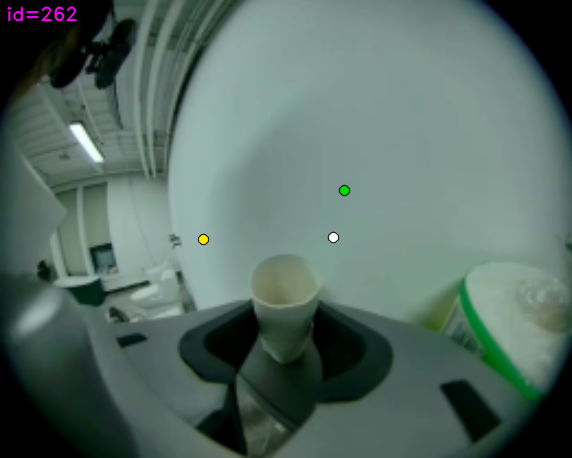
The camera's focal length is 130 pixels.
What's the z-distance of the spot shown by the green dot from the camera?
3.7 inches
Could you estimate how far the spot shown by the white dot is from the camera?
4.2 inches
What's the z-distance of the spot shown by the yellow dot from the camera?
15.7 inches
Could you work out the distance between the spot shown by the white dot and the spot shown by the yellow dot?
16.7 inches
